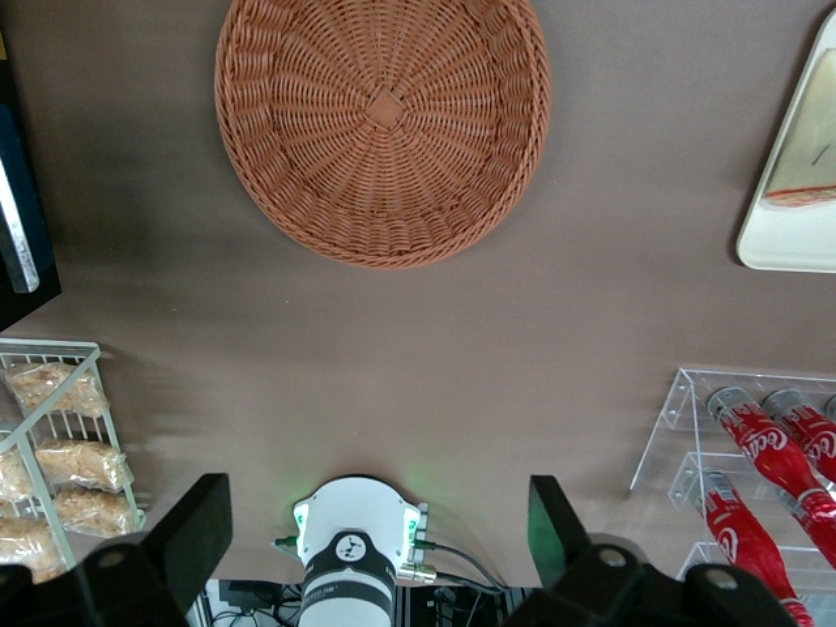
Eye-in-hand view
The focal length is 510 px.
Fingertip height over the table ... 0.41 m
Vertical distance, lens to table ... 0.53 m
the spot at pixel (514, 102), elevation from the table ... 0.03 m
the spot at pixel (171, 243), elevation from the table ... 0.00 m
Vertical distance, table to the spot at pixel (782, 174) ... 0.02 m
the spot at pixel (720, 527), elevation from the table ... 0.16 m
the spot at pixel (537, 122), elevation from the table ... 0.06 m
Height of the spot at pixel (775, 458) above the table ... 0.13 m
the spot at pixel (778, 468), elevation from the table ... 0.13 m
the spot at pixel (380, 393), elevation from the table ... 0.00 m
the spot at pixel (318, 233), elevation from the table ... 0.05 m
